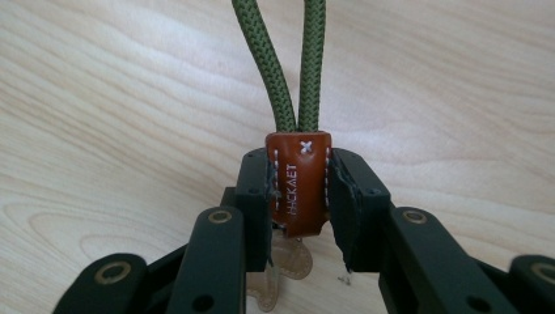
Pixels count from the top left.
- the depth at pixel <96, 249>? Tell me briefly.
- 150 mm from the camera.
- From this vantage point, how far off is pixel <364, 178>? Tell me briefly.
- 80 mm or so.
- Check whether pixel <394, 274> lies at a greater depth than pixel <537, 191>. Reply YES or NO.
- NO
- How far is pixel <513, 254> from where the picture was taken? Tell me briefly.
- About 152 mm.
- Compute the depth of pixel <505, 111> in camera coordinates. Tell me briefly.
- I'd estimate 155 mm.
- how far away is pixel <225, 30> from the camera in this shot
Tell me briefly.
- 155 mm from the camera.
